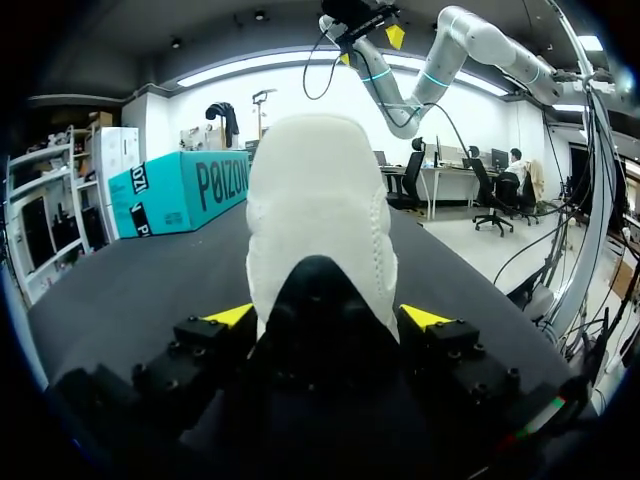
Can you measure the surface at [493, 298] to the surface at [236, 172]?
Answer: 648 millimeters.
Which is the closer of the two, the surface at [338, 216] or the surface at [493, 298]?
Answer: The surface at [338, 216].
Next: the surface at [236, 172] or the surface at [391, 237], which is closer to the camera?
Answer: The surface at [391, 237].
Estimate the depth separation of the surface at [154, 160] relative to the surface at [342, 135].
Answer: 231 millimeters.
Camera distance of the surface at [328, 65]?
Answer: 2470 millimeters.
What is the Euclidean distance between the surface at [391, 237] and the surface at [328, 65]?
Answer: 3417 millimeters.
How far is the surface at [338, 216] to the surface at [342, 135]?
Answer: 25 millimeters.
